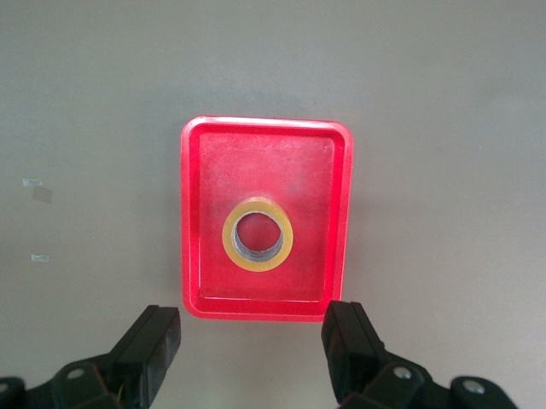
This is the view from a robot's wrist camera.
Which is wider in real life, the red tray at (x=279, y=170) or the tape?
red tray
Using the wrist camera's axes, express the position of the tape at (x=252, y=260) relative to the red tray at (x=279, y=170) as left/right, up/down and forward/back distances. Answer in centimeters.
left by 4.2, down by 14.3, back by 1.7
